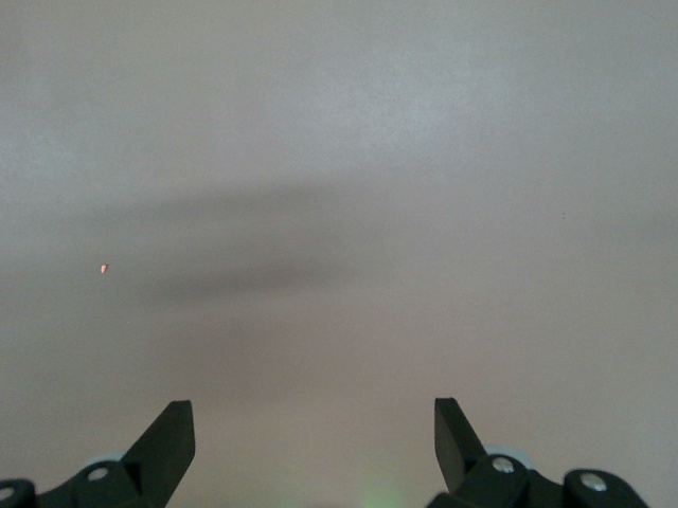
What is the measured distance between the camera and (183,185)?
553mm

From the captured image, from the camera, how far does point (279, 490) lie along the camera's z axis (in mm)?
677

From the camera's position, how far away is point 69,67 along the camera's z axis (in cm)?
51.5

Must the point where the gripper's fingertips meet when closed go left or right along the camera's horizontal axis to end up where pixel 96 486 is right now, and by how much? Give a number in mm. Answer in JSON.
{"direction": "left", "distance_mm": 48}

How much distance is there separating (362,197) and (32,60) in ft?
1.486

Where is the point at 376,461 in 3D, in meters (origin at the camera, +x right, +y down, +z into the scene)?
(0.057, 0.337, 0.665)

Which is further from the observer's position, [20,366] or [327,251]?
[20,366]

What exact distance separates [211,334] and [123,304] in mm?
134

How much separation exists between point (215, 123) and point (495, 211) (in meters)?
0.394

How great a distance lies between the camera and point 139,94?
523 mm

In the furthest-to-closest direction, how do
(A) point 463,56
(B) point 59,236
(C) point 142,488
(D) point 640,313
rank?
(D) point 640,313, (B) point 59,236, (A) point 463,56, (C) point 142,488

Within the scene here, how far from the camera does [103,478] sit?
0.101 meters

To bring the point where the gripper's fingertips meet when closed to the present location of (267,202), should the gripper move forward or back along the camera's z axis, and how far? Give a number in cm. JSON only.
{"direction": "forward", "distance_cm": 39.6}

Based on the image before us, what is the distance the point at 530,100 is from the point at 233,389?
0.590 metres

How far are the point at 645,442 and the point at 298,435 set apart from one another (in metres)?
0.564

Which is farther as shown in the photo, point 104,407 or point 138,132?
point 104,407

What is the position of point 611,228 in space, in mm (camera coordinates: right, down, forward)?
(380, -39, 572)

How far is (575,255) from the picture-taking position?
0.582 m

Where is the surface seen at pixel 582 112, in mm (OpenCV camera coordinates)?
(316, -188, 533)

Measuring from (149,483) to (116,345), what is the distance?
0.573m

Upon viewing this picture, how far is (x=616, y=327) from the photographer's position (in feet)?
2.003

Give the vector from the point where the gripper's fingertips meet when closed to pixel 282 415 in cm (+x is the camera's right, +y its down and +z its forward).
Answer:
(-8.2, 19.1, 47.8)

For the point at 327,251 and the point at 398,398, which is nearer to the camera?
the point at 327,251

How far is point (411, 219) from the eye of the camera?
56.7 cm

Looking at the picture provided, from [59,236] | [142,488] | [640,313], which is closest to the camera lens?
[142,488]

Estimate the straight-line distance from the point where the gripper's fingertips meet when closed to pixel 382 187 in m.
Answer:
0.426

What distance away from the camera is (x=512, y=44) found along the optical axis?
512 mm
